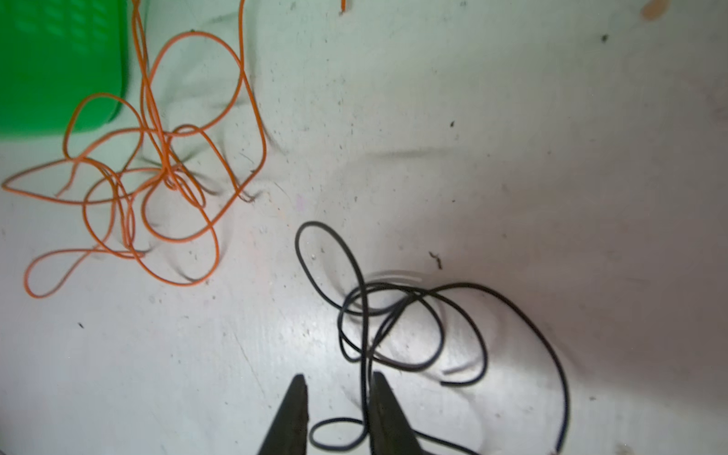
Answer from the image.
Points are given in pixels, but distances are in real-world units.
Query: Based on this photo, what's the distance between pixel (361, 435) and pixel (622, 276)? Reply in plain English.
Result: Pixel (622, 276) lies at a distance from pixel (361, 435) of about 123 millimetres.
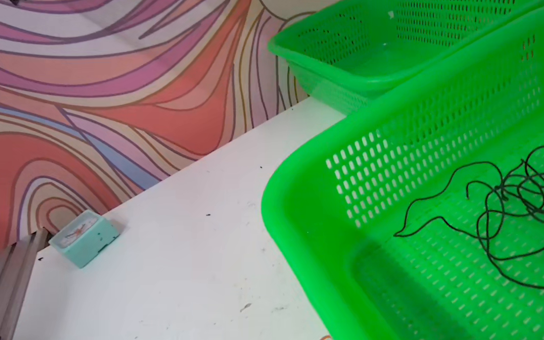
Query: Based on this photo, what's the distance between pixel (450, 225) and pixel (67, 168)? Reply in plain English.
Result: Pixel (67, 168) lies at a distance from pixel (450, 225) of about 574 millimetres.
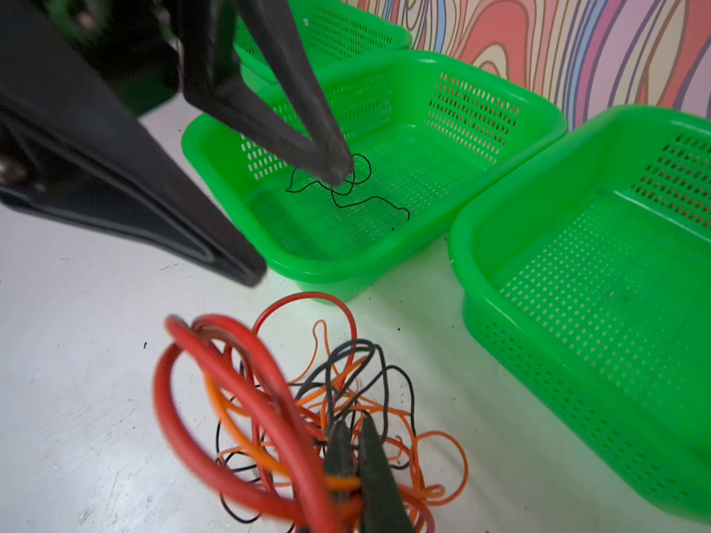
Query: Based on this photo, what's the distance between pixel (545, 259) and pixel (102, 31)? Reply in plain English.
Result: Pixel (102, 31) lies at a distance from pixel (545, 259) of about 384 millimetres.
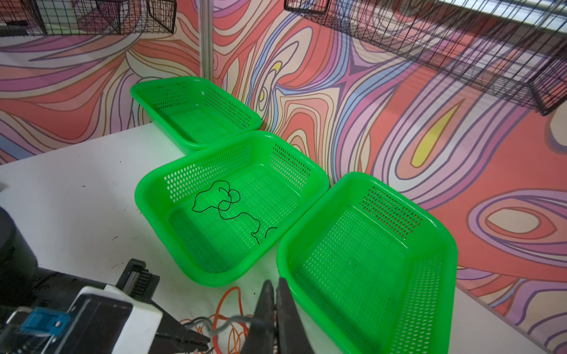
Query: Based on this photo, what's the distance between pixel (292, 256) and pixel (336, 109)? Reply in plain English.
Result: Pixel (336, 109) lies at a distance from pixel (292, 256) of about 371 millimetres.
